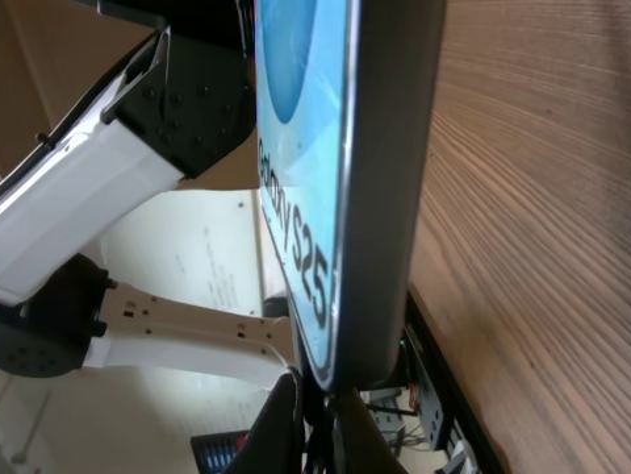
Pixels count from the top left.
Give an estimate of the distance between the surface at x=618, y=141 and the surface at x=463, y=141. Use mm.
Answer: 167
From the camera, how far is the surface at x=538, y=207 in mm?
Answer: 277
i need the depth for the surface at x=96, y=286
Use mm.
Answer: 367
Camera distance of the surface at x=463, y=141 in mm?
Answer: 373
What's the camera depth reading for the surface at x=554, y=115 in mm?
Answer: 256
Could you work out the distance between the surface at x=512, y=350 and the surface at x=554, y=115 in mm?
Answer: 173
how about the surface at x=512, y=350, is it farther than 200 mm from the camera
Reply YES or NO.
Answer: YES
